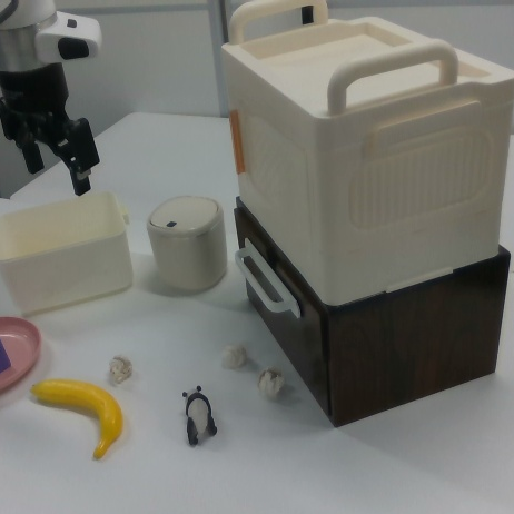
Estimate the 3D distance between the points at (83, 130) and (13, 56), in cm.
11.2
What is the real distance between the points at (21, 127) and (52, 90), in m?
0.082
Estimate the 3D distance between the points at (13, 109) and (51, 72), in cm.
6.4
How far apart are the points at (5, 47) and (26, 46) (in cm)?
2.2
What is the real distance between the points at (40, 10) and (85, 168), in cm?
18.1
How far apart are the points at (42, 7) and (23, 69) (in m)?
0.069
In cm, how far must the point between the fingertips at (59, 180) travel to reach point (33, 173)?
4.4
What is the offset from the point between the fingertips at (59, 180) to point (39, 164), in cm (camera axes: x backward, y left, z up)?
-2.0, 3.1, 2.5
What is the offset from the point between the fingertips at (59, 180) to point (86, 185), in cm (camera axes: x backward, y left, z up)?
3.6, -4.2, -1.0
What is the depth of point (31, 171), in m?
0.896
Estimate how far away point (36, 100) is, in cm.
76.8
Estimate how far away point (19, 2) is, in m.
0.694
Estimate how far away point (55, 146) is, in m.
0.808
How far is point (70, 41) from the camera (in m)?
0.734
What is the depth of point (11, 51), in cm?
72.3
